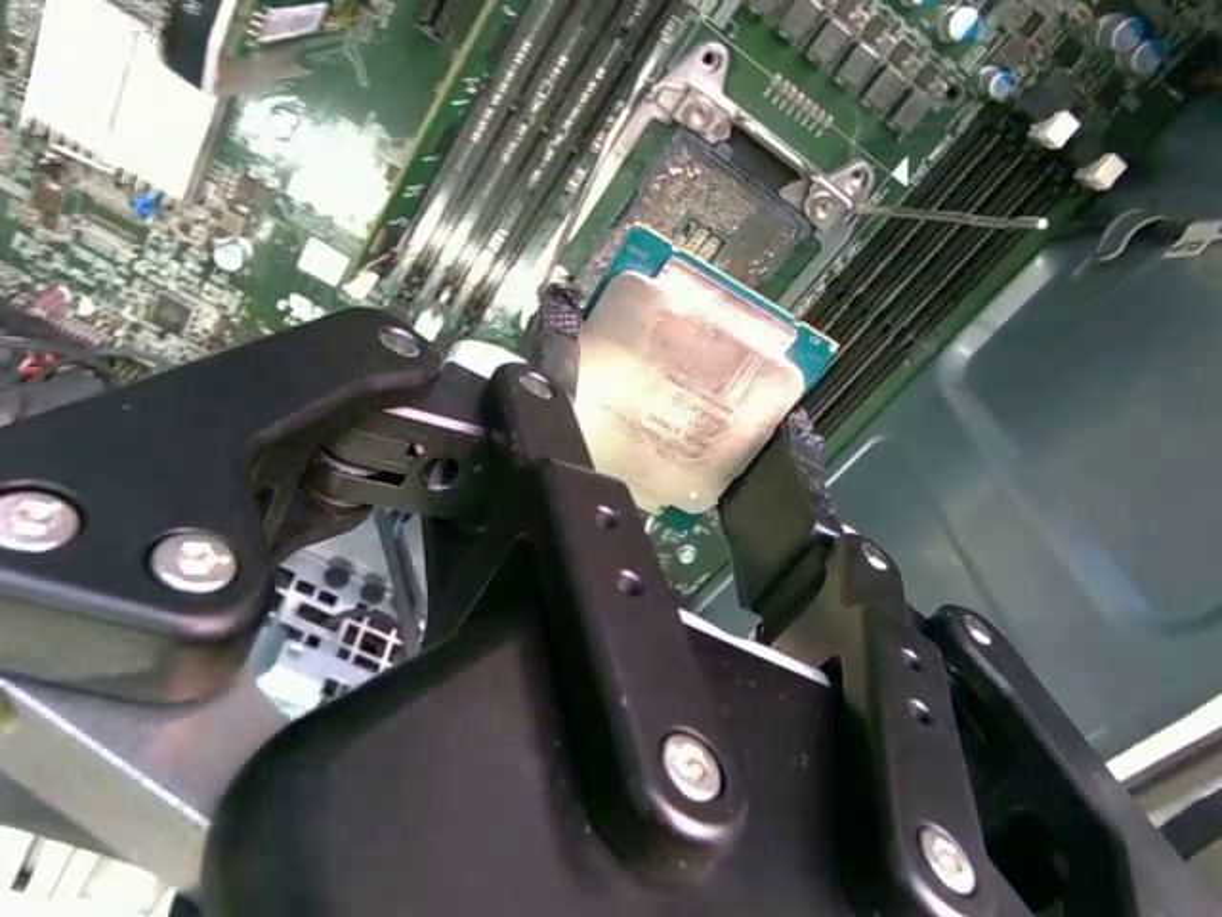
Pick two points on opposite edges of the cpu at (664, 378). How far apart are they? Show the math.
Actual size ≈ 4.3 cm
Endpoints: (581, 326), (765, 442)
Apparent size = √((765 − 581)² + (442 − 326)²) = 218 px
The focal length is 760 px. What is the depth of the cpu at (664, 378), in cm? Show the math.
Depth = focal length × actual size ÷ apparent size = 760 × 4.3 ÷ 218 = 15.0 cm
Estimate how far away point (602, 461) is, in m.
0.150
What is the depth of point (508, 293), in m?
0.245
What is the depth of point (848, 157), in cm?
22.2
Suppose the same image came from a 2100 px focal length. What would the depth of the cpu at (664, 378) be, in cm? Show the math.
Depth = focal length × actual size ÷ apparent size = 2100 × 4.3 ÷ 218 = 41.4 cm
